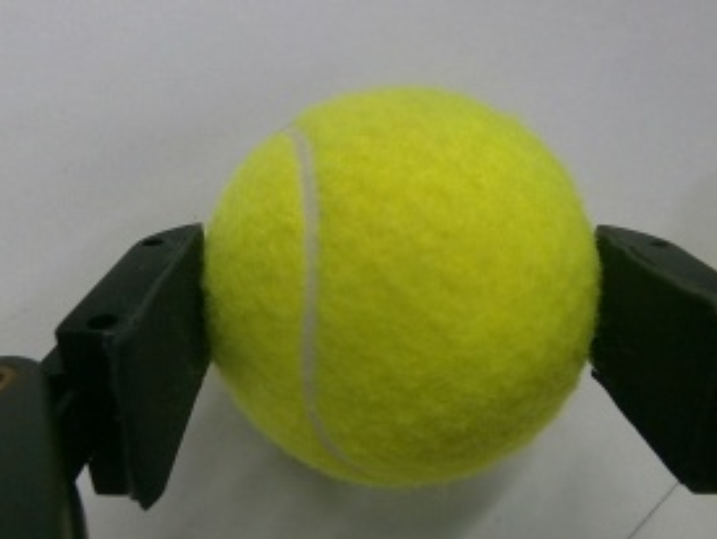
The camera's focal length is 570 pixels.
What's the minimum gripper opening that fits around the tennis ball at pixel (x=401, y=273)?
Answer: Roughly 6.5 cm
